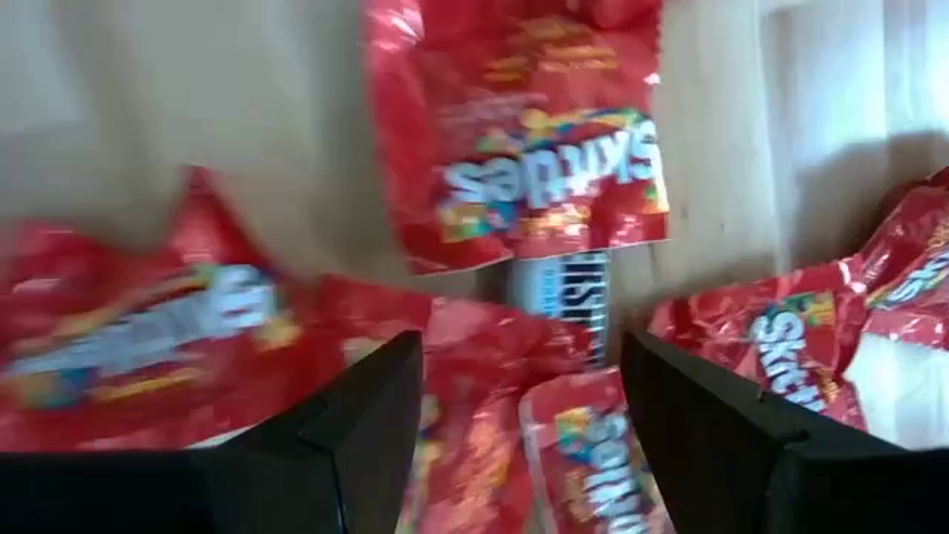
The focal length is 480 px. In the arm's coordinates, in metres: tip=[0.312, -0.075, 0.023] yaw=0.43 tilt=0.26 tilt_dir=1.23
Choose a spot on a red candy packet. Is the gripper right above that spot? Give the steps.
Red candy packet: at (512, 80)
Where the gripper would land: (507, 320)
Gap right in the picture ≈ -0.001 m
Gap up in the picture ≈ 0.062 m
Picture right, in the arm's axes = (cos(yaw), sin(yaw)) = (cos(0.43), sin(0.43)) = (0.909, 0.417)
Picture up, in the arm's axes = (-sin(yaw), cos(yaw)) = (-0.417, 0.909)
Move = gap right × picture right + gap up × picture up = -0.001 × (0.909, 0.417) + 0.062 × (-0.417, 0.909) = (-0.027, 0.056) m
New position = tip + move = (0.312, -0.075) + (-0.027, 0.056) = (0.285, -0.019) m
Length of the move = √((-0.027)² + 0.056²) = 0.062 m
Lined up (within 0.02 m)? 0.062 ≥ 0.02, so no
